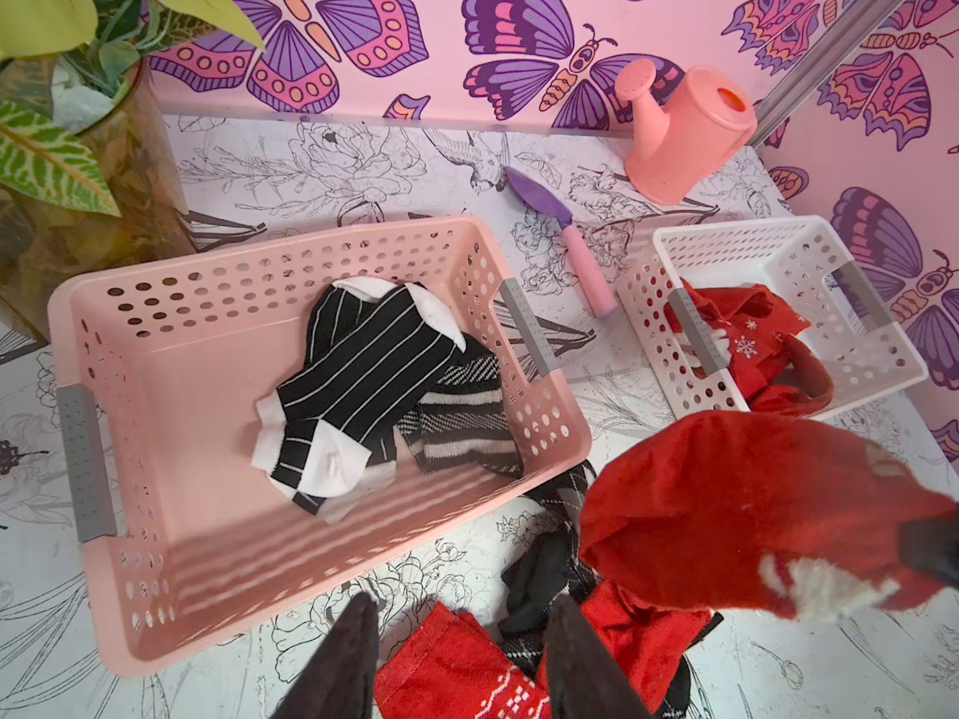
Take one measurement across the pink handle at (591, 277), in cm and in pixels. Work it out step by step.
Actual span ≈ 10.3 cm
Edge pixels: (569, 226), (608, 315)
Span in pixels = √((608 - 569)² + (315 - 226)²) = 97 px
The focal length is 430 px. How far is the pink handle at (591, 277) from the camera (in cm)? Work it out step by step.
Distance = focal length · actual span / span in pixels = 430 · 10.3 / 97 = 45.7 cm
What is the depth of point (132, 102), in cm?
22.4
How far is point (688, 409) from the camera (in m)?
0.43
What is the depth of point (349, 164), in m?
0.45
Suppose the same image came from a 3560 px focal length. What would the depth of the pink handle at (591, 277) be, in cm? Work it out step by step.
Distance = focal length · actual span / span in pixels = 3560 · 10.3 / 97 = 378.0 cm
